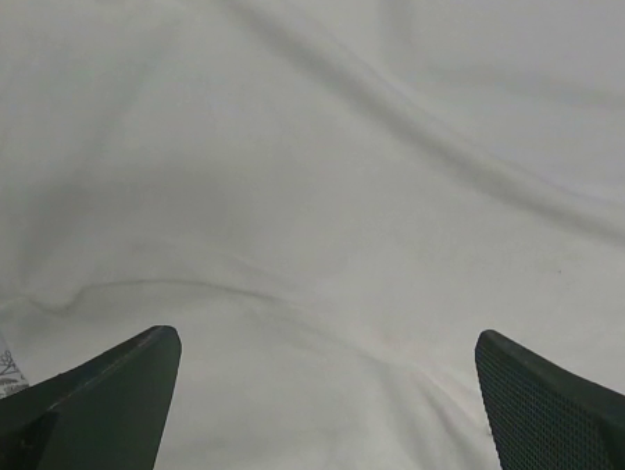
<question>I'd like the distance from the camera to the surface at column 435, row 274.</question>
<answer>25.8 cm.</answer>
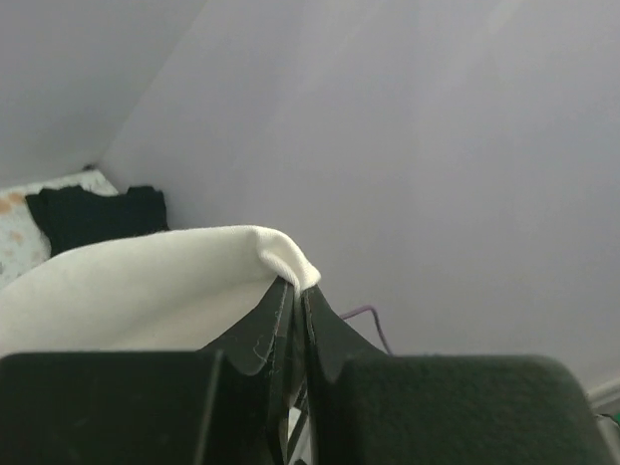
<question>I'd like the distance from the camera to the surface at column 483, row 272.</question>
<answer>72.8 cm.</answer>
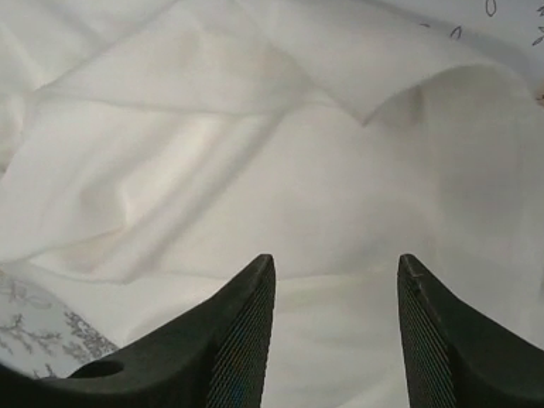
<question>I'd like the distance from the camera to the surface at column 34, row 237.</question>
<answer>25.2 cm.</answer>
